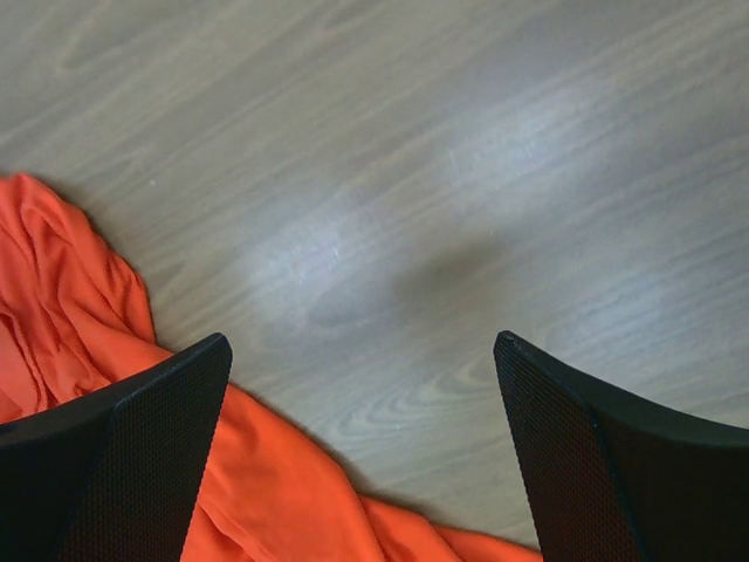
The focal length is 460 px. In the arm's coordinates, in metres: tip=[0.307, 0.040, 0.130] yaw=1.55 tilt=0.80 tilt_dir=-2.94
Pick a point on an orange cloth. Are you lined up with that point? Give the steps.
Orange cloth: pixel (276, 500)
Spot straight below the gripper: (412, 298)
Error right in the picture: about -0.080 m
Error up in the picture: about -0.124 m
Picture right, in the arm's axes = (cos(yaw), sin(yaw)) = (cos(1.55), sin(1.55)) = (0.021, 1.000)
Picture up, in the arm's axes = (-sin(yaw), cos(yaw)) = (-1.000, 0.021)
Move = error right * picture right + error up * picture up = -0.080 * (0.021, 1.000) + (-0.124) * (-1.000, 0.021) = (0.122, -0.083) m
Goal = tip + move = (0.307, 0.040) + (0.122, -0.083) = (0.429, -0.043) m
Length of the move = sqrt(0.122^2 + (-0.083)^2) = 0.148 m
Lined up (within 0.02 m)? 0.148 >= 0.02, so no
